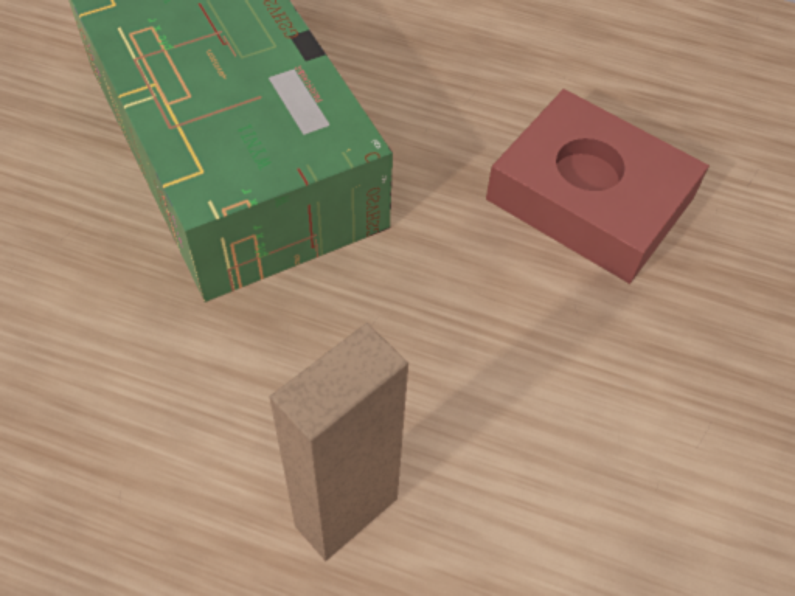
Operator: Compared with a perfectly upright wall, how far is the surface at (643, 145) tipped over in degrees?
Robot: ~90 deg.
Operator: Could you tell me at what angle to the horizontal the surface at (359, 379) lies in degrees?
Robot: ~0 deg.
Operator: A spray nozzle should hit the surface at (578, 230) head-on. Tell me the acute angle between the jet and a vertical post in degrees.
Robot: ~90 deg.
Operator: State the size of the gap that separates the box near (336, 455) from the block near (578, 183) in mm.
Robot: ~179 mm.
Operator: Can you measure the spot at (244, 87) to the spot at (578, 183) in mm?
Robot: ~200 mm.
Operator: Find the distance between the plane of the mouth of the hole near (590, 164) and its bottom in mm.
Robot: ~14 mm.
